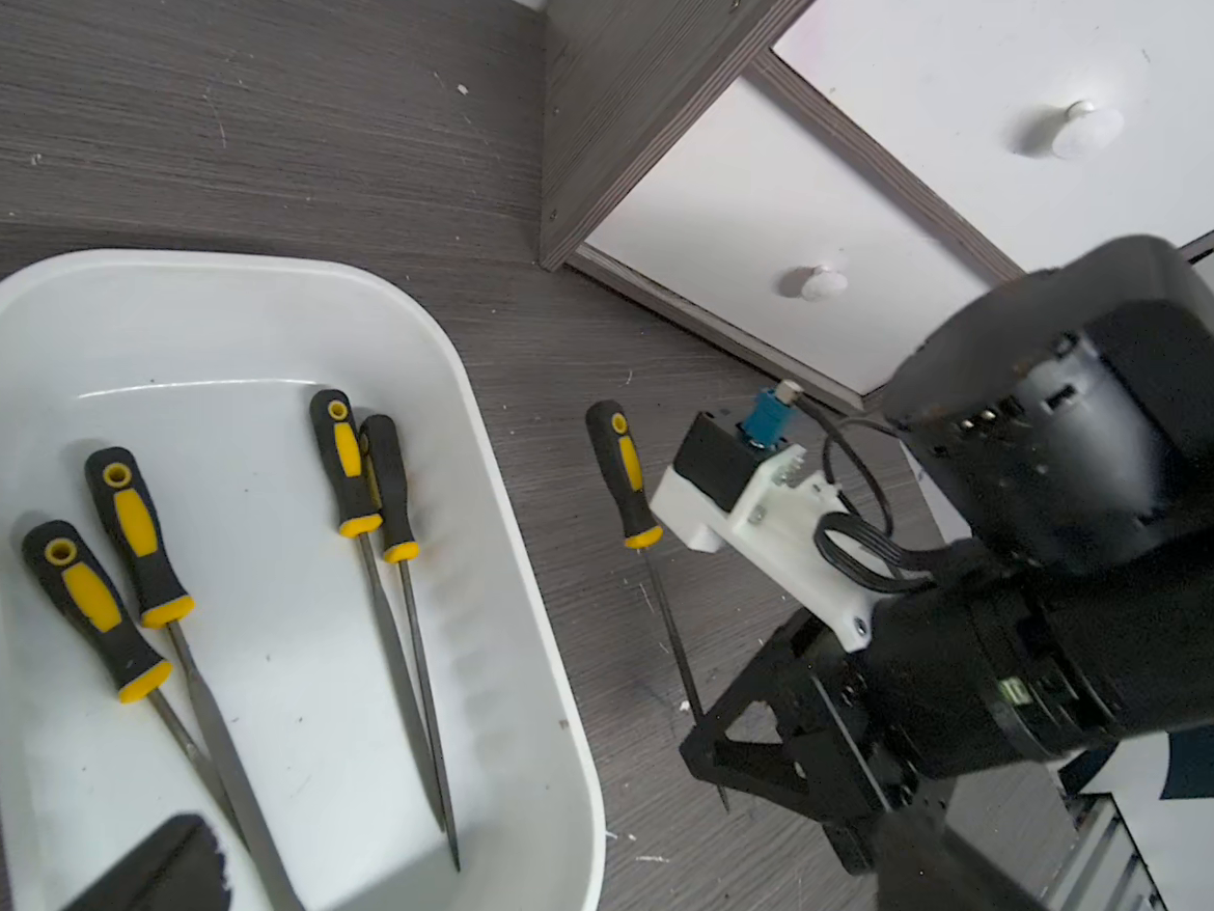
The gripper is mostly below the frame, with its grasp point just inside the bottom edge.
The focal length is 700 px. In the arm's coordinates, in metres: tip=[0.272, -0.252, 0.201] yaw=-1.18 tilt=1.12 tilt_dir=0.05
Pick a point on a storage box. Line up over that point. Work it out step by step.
Storage box: pixel (212, 337)
Going straight down, the gripper lands at: (215, 886)
Gap right in the image ≈ -0.046 m
Gap up in the image ≈ 0.169 m
Image right, in the arm's axes = (cos(yaw), sin(yaw)) = (cos(-1.18), sin(-1.18)) = (0.381, -0.925)
Image up, in the arm's axes = (-sin(yaw), cos(yaw)) = (0.925, 0.381)
Move = gap right × image right + gap up × image up = -0.046 × (0.381, -0.925) + 0.169 × (0.925, 0.381) = (0.139, 0.107) m
Target = tip + move = (0.272, -0.252) + (0.139, 0.107) = (0.411, -0.145) m
Length of the move = √(0.139² + 0.107²) = 0.175 m
Lined up before moving (within 0.02 m)? 0.175 ≥ 0.02, so no
